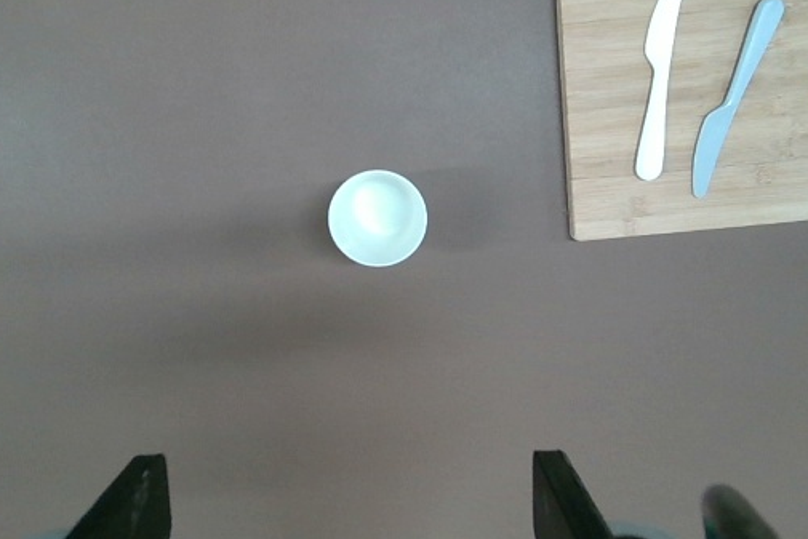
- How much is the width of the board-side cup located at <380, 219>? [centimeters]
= 7.9
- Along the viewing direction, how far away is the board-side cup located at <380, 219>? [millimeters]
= 543
